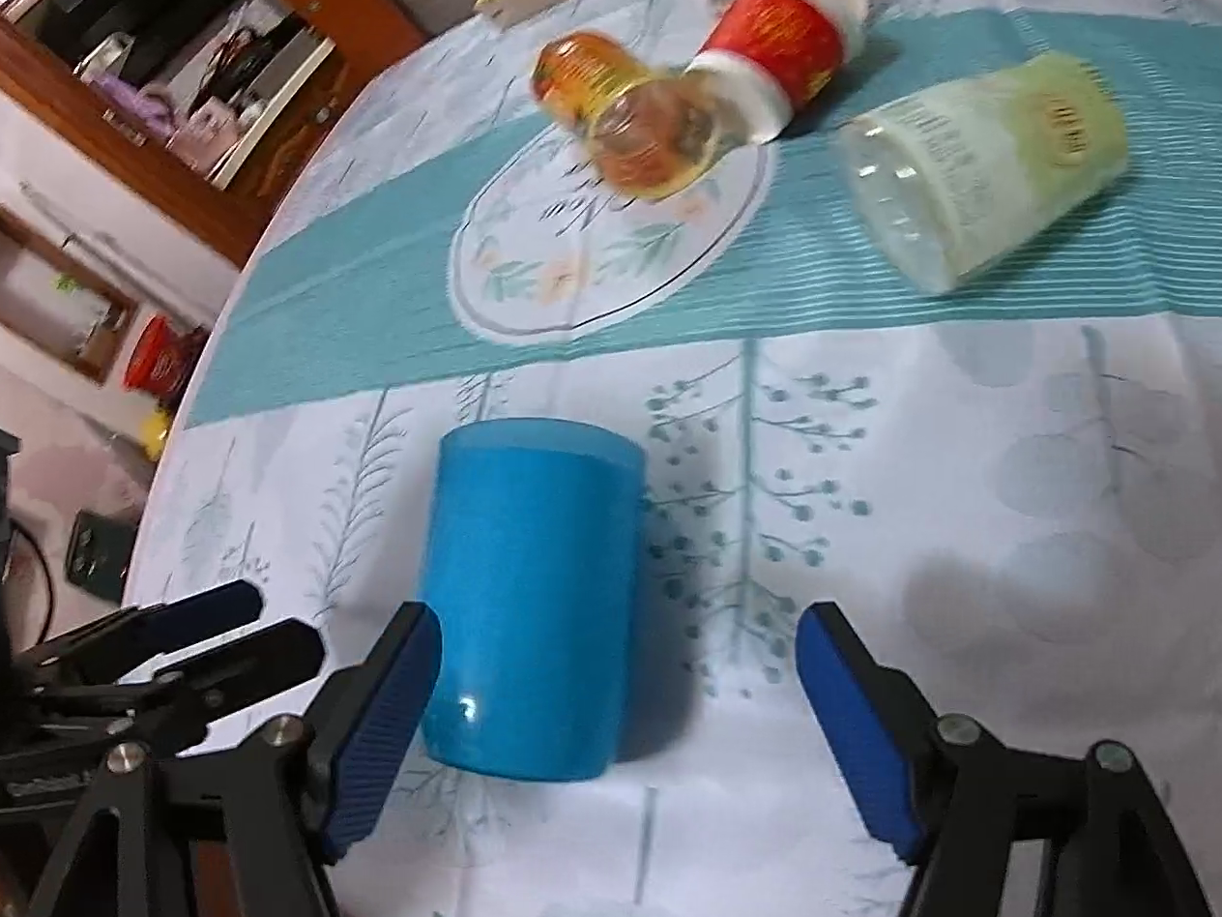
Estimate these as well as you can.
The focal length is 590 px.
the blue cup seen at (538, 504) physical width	6.2 cm.
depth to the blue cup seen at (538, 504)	15.8 cm.
